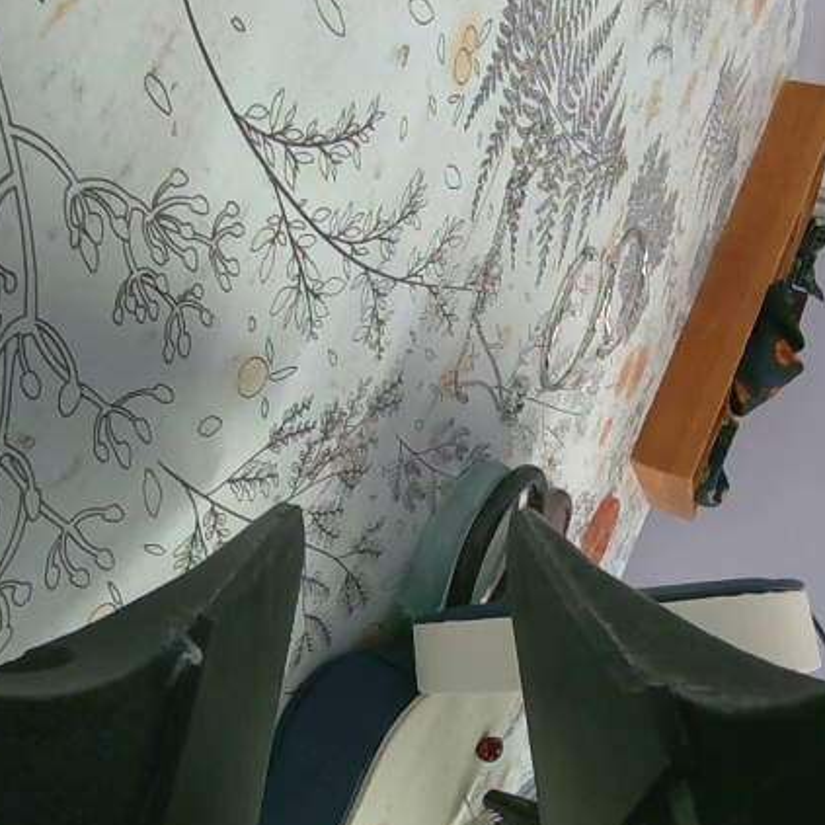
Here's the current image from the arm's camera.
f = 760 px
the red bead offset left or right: Right: 3.5 centimetres.
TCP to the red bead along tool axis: 1.6 centimetres.
